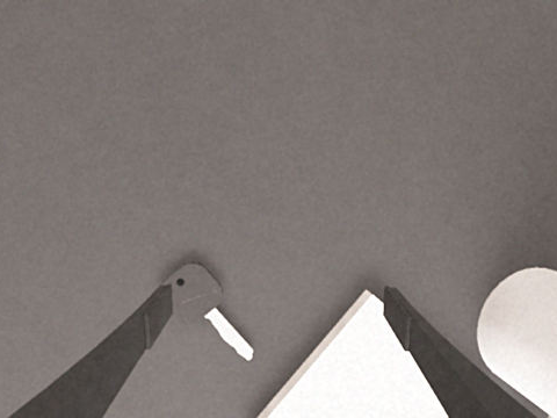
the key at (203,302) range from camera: 163 mm
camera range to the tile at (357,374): 174 mm
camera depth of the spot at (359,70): 166 mm
